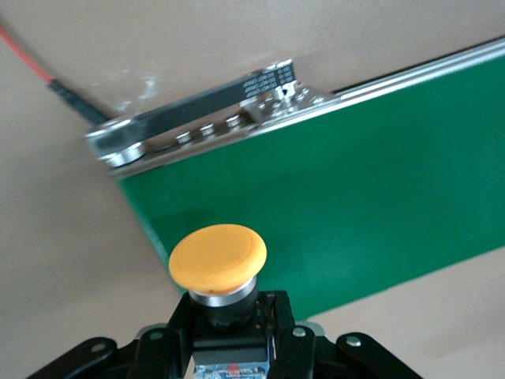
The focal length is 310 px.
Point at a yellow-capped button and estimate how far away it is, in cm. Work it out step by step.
Location: (216, 260)
Edge pixels: (175, 280), (261, 237)
Apparent size = √((261 − 175)² + (280 − 237)²) = 96 px
True size ≈ 3.7 cm
Depth = focal length × true size / apparent size = 310 × 3.7 / 96 = 11.9 cm
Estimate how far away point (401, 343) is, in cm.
38.6
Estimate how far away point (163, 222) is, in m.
0.18
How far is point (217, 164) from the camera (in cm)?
16.9
